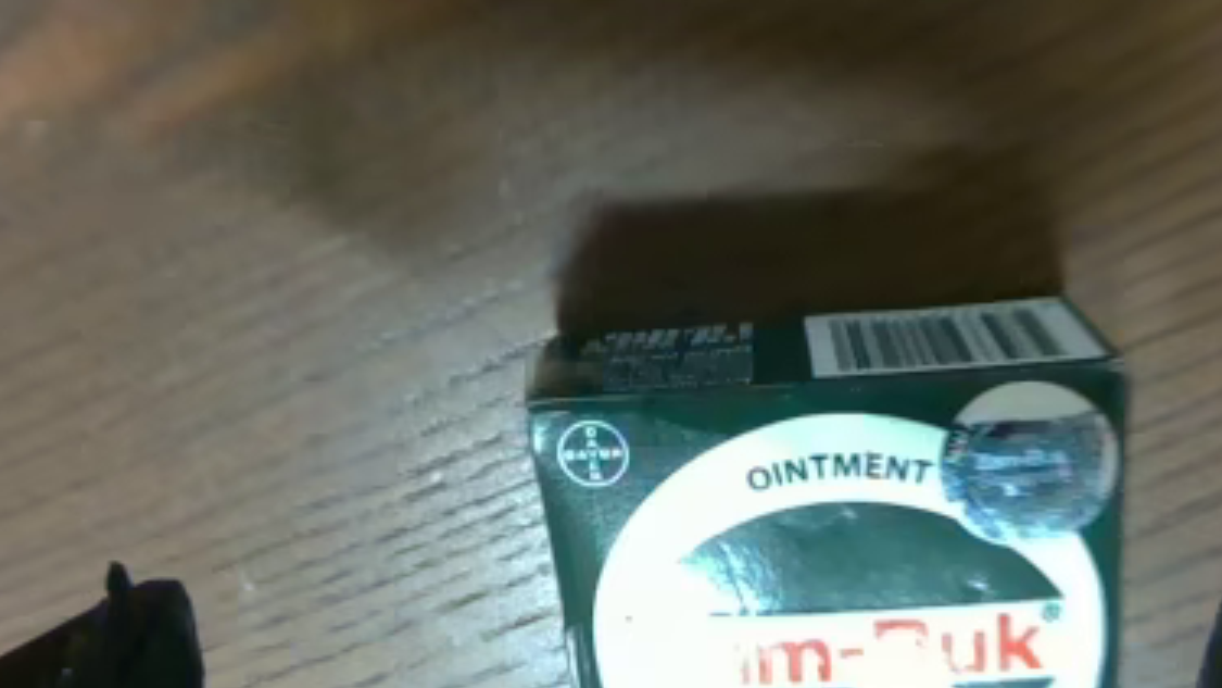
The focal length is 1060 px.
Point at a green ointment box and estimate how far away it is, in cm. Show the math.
Position in the image: (832, 474)
Edge pixels: (561, 600), (1118, 571)
Size in pixels = sqrt((1118 - 561)^2 + (600 - 571)^2) = 558 px
Real size: about 5.9 cm
Depth = focal length * real size / size in pixels = 1060 * 5.9 / 558 = 11.2 cm
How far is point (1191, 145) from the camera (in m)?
0.124
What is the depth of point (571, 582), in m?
0.115
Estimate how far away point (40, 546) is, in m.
0.147
